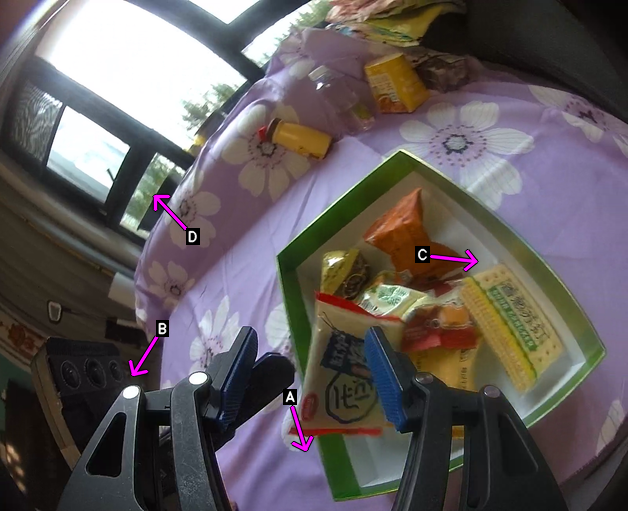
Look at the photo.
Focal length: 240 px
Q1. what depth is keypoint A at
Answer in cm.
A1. 22.1 cm

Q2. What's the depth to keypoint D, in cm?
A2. 120.5 cm

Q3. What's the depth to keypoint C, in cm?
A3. 19.7 cm

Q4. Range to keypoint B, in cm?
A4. 183.0 cm

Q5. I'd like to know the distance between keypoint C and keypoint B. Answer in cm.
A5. 282.6 cm

